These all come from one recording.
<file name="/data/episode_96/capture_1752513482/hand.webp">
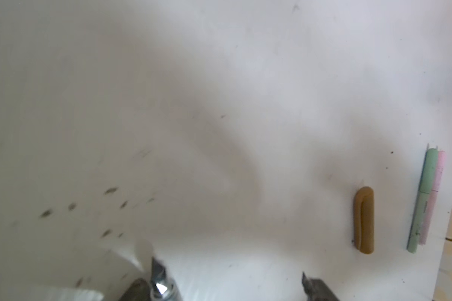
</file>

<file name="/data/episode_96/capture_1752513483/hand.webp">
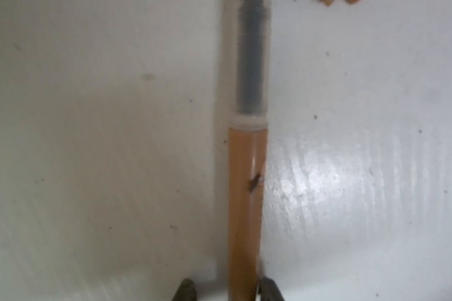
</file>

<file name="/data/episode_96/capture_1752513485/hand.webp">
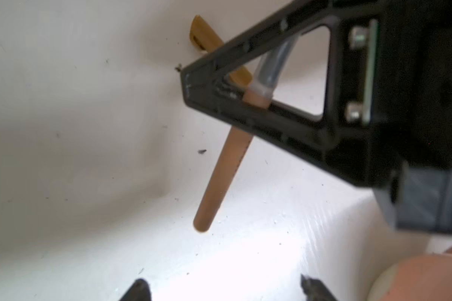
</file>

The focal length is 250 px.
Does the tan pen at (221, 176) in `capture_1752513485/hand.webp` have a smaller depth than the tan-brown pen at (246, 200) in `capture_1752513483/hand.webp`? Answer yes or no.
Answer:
no
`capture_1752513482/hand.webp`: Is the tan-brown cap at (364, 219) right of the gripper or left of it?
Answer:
right
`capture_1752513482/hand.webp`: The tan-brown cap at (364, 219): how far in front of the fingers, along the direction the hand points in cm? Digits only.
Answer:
10.5
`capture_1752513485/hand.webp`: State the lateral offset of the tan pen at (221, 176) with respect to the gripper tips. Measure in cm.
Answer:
0.3 to the left
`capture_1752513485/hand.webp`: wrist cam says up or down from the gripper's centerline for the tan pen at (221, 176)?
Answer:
up
